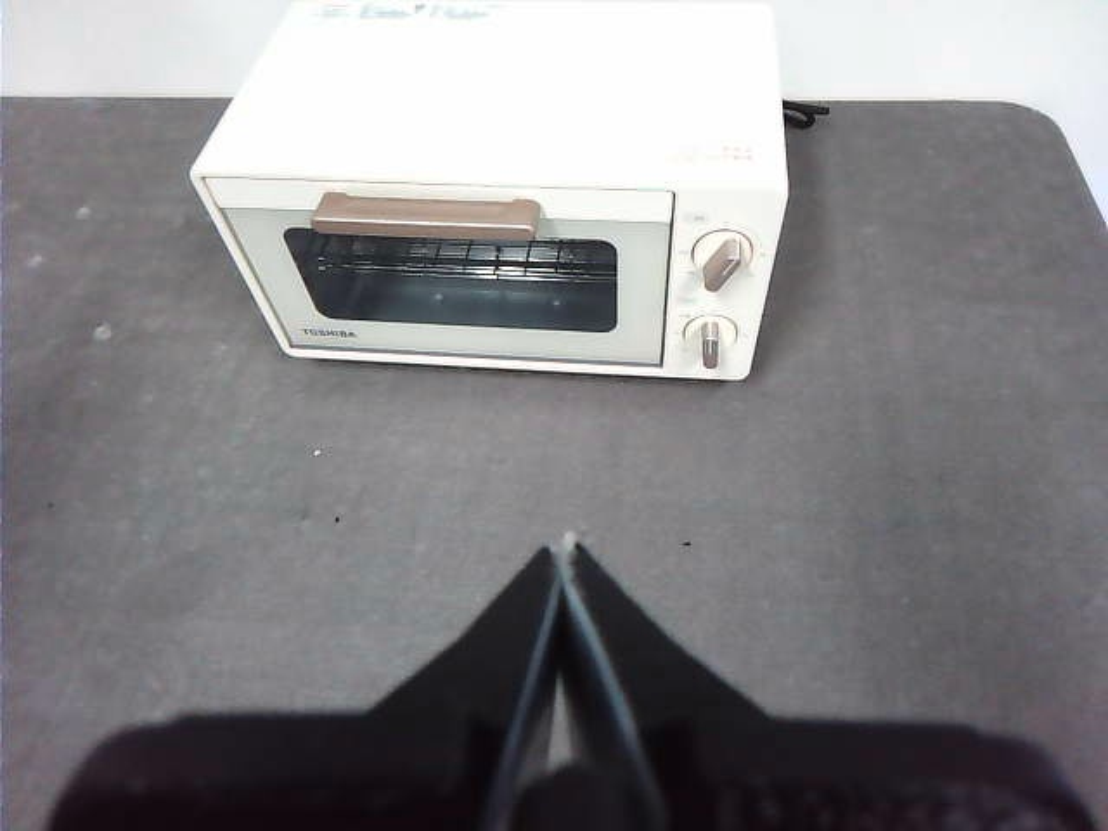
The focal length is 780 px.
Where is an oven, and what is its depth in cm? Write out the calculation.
Position in the image: (501, 206)
Opposite edges: (196, 189), (786, 189)
Size in the image = 786 - 196 = 590 px
Actual size ≈ 35.4 cm
Depth = focal length · actual size / size in the image = 780 · 35.4 / 590 = 46.8 cm
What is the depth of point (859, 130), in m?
0.806
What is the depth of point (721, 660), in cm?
49.3
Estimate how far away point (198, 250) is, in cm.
72.1
